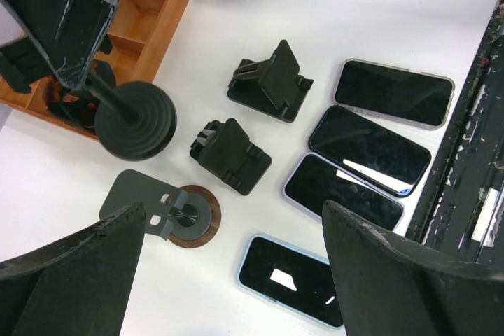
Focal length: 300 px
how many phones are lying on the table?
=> there are four phones.
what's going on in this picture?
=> a gripper is over a white table with some phones, several dark phone stands and part of a wooden box in the corner.
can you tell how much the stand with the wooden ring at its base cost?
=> no, the photo doesn't show what it cost.
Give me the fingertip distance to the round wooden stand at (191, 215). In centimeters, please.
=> The round wooden stand at (191, 215) lies roughly 30.4 centimetres from the fingertips.
